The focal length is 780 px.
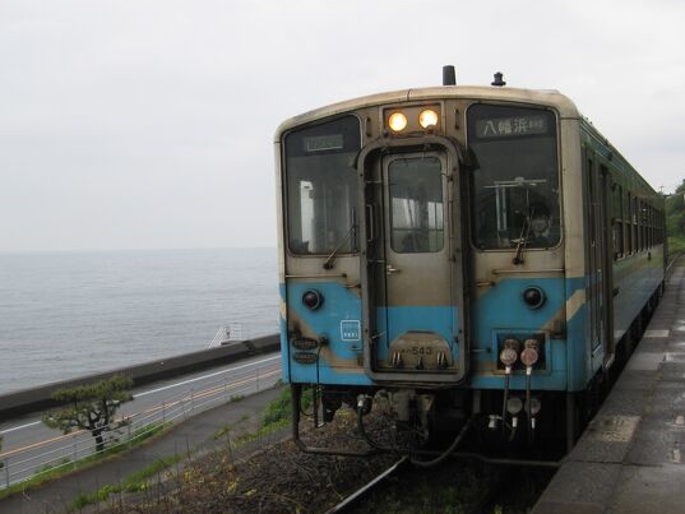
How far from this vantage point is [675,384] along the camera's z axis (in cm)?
922

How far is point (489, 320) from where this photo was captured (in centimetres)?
595

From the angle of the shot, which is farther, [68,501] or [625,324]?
[68,501]

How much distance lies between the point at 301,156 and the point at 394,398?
2.17 metres

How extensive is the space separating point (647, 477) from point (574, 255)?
5.47 feet

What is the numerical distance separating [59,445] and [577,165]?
18.2m

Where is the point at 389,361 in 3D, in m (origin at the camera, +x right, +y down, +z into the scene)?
(0.37, 0.83, 6.16)

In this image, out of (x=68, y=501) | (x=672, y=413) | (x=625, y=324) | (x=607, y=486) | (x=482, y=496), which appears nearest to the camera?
(x=607, y=486)

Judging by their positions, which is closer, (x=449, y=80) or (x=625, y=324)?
(x=449, y=80)

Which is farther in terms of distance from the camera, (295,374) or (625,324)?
(625,324)

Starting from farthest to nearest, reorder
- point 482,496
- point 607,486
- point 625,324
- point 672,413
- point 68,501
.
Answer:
point 68,501
point 625,324
point 672,413
point 482,496
point 607,486

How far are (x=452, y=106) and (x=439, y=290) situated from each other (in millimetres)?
1433

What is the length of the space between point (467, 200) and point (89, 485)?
400 inches

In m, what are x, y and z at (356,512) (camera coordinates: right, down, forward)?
(0.11, 2.08, 6.33)

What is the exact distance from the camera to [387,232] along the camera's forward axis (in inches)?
243

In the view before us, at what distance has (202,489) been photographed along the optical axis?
7.30 metres

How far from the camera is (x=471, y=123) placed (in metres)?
6.03

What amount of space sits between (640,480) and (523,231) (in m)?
1.97

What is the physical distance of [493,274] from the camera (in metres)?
5.97

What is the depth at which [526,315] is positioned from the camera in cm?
588

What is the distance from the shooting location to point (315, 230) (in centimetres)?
658

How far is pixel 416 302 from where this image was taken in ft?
20.0

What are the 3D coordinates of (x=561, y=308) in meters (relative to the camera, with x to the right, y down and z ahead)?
(1.63, 0.38, 5.78)
